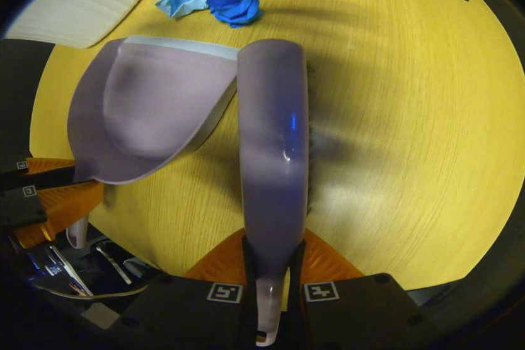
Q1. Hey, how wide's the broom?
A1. about 0.035 meters

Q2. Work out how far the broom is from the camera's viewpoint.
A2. about 0.097 meters

